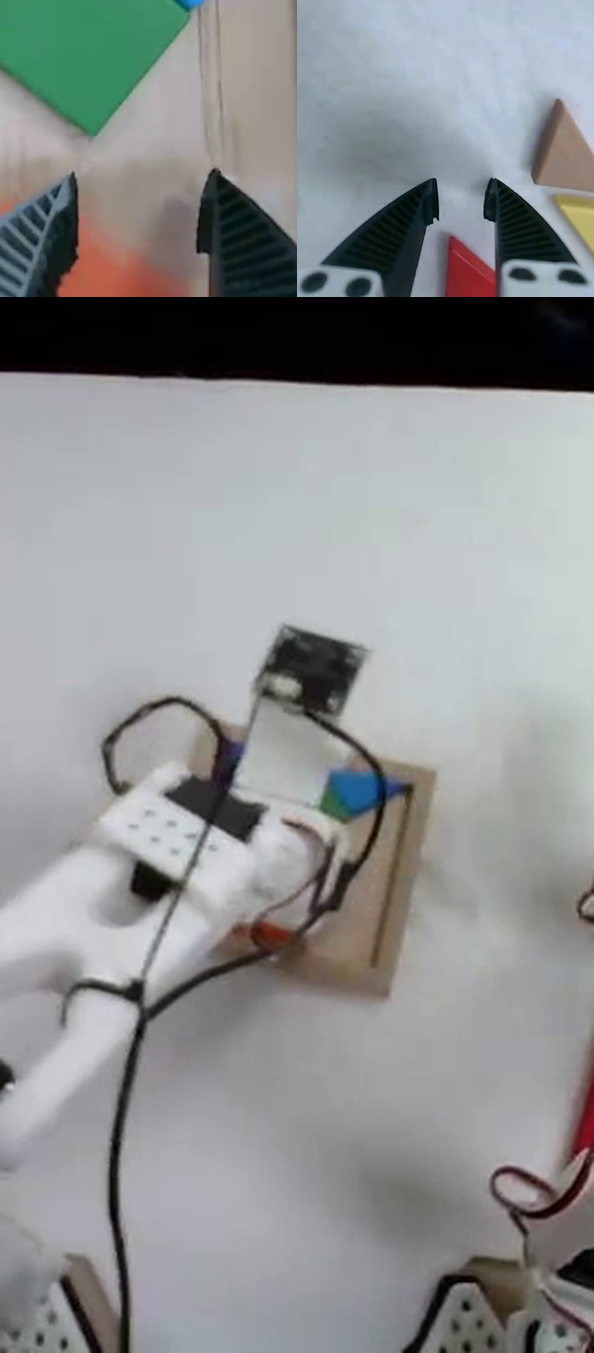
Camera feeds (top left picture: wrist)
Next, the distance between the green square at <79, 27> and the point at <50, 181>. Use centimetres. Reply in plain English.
I'd say 3.9 cm.
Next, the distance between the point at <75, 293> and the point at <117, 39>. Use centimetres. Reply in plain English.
I'd say 6.5 cm.
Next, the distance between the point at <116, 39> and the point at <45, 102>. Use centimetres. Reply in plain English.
I'd say 2.3 cm.
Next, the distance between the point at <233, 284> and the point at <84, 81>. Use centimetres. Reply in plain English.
I'd say 5.7 cm.
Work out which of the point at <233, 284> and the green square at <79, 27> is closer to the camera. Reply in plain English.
The point at <233, 284> is closer.
